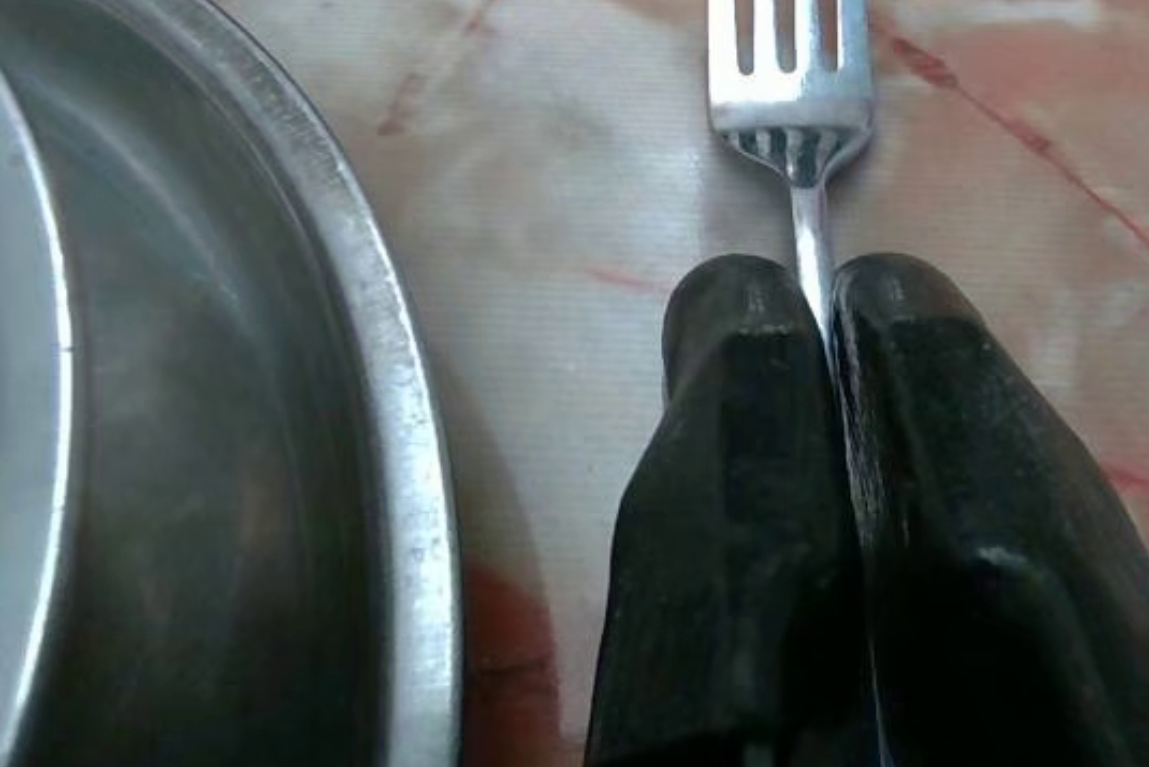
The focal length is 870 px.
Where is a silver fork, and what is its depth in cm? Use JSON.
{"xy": [800, 119], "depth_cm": 12.9}
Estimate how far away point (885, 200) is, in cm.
12.3
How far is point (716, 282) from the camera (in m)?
0.101
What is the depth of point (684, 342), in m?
0.093
